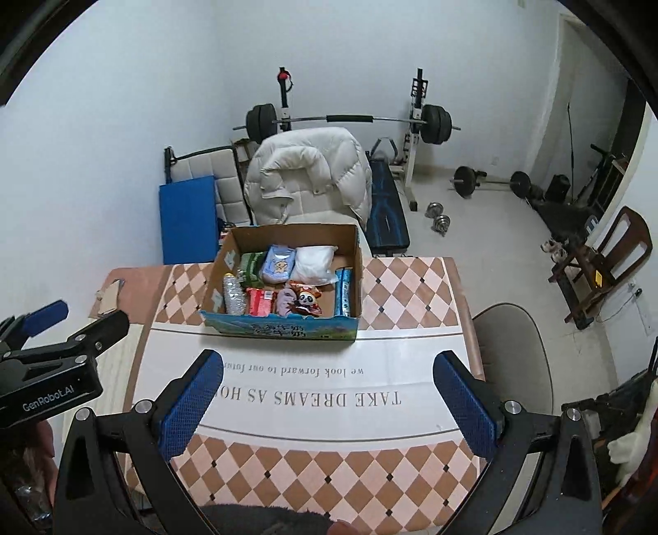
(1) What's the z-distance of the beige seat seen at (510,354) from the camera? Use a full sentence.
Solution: The estimated depth of the beige seat seen at (510,354) from the camera is 0.44 m.
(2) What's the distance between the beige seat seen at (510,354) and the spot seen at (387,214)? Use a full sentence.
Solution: The beige seat seen at (510,354) and the spot seen at (387,214) are 1.41 m apart.
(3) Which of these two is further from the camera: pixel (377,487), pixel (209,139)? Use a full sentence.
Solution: For pixel (377,487) versus pixel (209,139), the deeper object is pixel (209,139).
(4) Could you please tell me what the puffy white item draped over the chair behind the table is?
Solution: A padded jacket
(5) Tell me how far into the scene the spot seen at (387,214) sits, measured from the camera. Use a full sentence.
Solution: The spot seen at (387,214) sits 1.70 m from the camera.
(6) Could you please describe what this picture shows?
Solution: A wide-angle view from a gripper shows a box of packaged items on a checkered table, with a barbell rack, weights and chairs in the white-walled room behind it.
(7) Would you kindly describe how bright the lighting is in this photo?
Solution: Bright and fairly even
